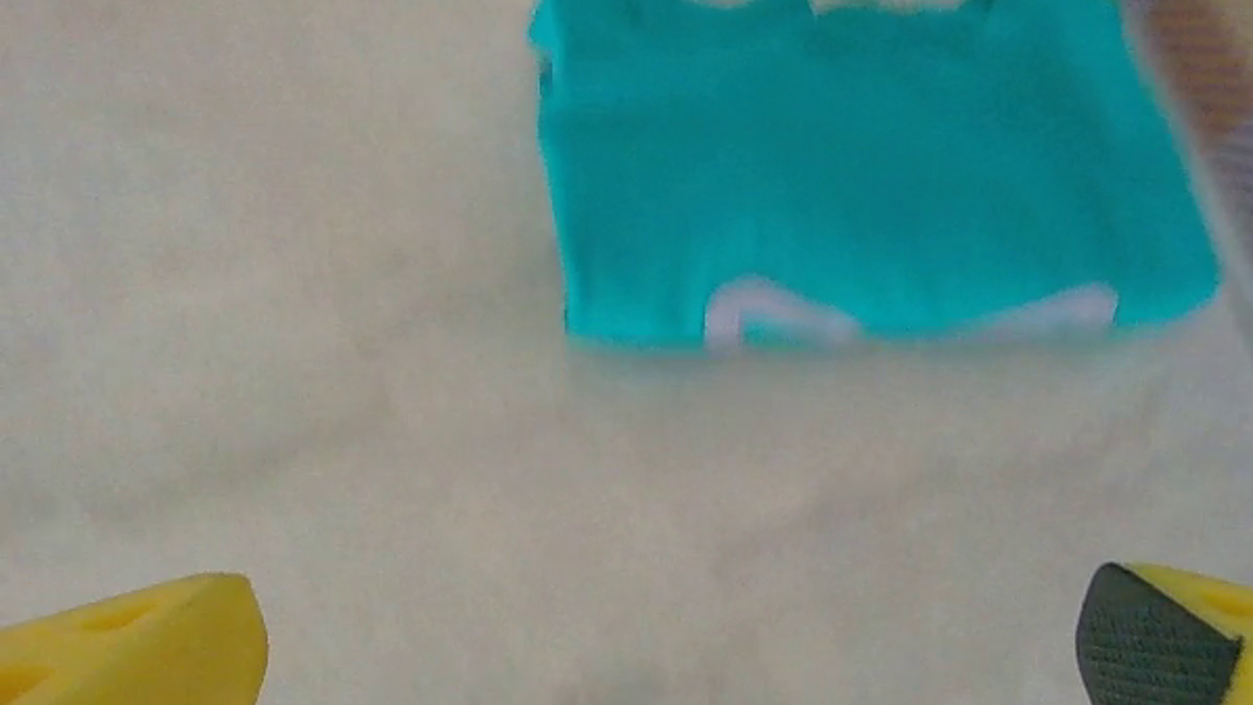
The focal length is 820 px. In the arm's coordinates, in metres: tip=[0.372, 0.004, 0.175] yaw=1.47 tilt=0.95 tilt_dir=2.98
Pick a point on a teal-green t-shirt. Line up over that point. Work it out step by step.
Teal-green t-shirt: at (858, 197)
Spot straight below the gripper: (623, 692)
Gap right in the image ≈ 0.070 m
Gap up in the image ≈ 0.139 m
Image right, in the arm's axes = (cos(yaw), sin(yaw)) = (cos(1.47), sin(1.47)) = (0.101, 0.995)
Image up, in the arm's axes = (-sin(yaw), cos(yaw)) = (-0.995, 0.101)
Move = gap right × image right + gap up × image up = 0.070 × (0.101, 0.995) + 0.139 × (-0.995, 0.101) = (-0.131, 0.084) m
Target = tip + move = (0.372, 0.004) + (-0.131, 0.084) = (0.241, 0.088) m
Length of the move = √((-0.131)² + 0.084²) = 0.156 m
Lined up already (within 0.02 m)? 0.156 ≥ 0.02, so no
